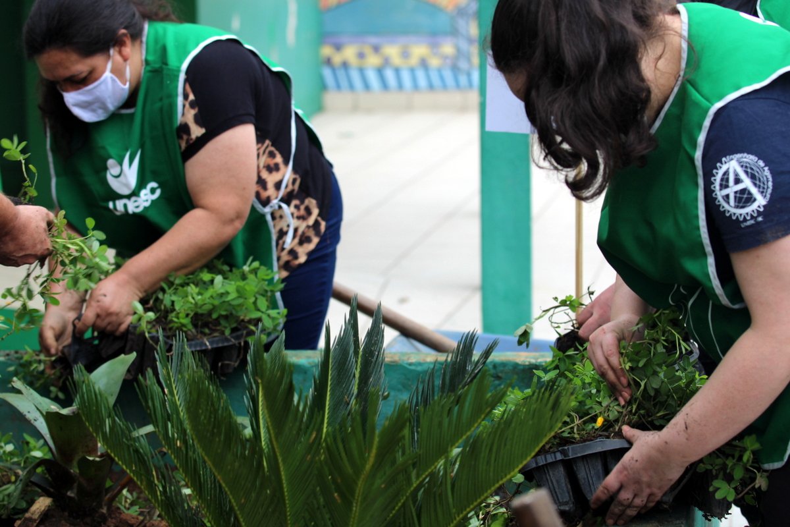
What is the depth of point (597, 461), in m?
1.62
